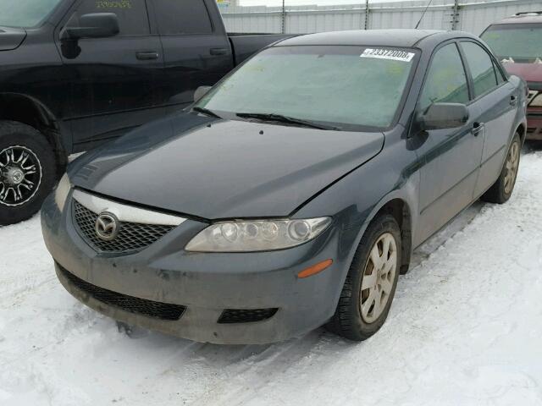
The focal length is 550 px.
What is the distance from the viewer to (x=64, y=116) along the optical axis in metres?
4.43

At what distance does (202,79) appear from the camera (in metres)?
5.46

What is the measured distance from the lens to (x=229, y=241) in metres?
2.31

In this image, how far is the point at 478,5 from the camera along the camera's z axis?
1355cm

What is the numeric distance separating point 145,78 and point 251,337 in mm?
3251

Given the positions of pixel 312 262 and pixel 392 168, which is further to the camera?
pixel 392 168

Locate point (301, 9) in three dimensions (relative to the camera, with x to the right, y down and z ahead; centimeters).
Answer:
(97, -609, 1719)

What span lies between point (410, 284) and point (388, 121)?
1.09 metres

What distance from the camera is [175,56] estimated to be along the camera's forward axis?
5.19 m

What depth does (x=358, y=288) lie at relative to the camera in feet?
8.64

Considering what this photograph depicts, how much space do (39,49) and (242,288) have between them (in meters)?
3.01

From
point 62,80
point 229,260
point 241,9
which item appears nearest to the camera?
point 229,260

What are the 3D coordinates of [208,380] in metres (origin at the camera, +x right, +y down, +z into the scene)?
(-0.29, 0.83, 2.54)

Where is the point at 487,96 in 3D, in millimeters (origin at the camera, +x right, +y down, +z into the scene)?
(1663, -817, 4195)

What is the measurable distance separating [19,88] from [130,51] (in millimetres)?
1103

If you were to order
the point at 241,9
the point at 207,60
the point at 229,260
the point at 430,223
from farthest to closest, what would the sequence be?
the point at 241,9, the point at 207,60, the point at 430,223, the point at 229,260

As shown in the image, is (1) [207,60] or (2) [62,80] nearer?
(2) [62,80]

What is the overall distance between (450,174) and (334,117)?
89 centimetres

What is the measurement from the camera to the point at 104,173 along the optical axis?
9.06 ft

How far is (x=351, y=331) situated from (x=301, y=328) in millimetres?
397

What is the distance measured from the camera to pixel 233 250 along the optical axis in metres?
2.30

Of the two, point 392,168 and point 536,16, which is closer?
point 392,168

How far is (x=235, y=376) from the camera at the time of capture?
2.57m
